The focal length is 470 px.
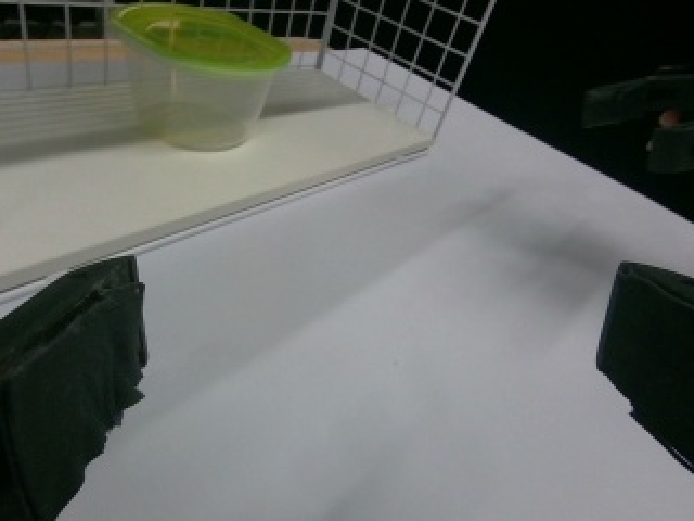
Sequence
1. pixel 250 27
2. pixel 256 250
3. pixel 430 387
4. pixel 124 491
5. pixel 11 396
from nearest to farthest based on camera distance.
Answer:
pixel 11 396, pixel 124 491, pixel 430 387, pixel 256 250, pixel 250 27

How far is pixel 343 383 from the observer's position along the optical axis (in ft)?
0.702

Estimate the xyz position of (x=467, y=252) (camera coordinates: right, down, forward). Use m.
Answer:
(0.083, -0.005, 0.331)

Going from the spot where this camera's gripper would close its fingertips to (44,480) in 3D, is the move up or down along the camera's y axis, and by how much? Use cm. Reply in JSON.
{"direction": "down", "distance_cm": 2.1}

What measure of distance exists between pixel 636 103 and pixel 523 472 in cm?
24.8

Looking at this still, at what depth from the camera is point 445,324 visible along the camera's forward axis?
0.266 meters

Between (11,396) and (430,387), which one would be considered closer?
(11,396)

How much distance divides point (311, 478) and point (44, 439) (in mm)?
133

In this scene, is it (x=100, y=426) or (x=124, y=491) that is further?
(x=124, y=491)

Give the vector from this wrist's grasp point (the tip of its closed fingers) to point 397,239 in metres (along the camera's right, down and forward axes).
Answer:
(0.029, -0.021, 0.204)

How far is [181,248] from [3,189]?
87mm

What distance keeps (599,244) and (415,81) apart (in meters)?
0.328

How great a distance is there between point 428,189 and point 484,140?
0.175m

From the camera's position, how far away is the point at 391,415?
0.208m

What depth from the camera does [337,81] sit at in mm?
480

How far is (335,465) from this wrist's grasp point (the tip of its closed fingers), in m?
0.099

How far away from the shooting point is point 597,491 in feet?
0.691

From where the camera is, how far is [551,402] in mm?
244

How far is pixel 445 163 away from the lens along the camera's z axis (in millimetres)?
440

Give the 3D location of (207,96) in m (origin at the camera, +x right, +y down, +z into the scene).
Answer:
(-0.082, -0.095, 0.270)

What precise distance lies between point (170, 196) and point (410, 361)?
15.7 centimetres

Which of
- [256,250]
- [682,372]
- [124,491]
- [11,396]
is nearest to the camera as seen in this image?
[11,396]

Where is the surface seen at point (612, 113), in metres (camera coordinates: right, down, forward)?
(0.176, -0.097, 0.318)

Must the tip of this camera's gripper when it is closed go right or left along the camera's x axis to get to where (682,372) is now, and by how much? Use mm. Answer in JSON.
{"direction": "right", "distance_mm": 47}

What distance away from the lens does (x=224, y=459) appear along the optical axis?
17.0cm

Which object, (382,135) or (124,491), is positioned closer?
(124,491)

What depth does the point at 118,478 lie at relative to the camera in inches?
6.07
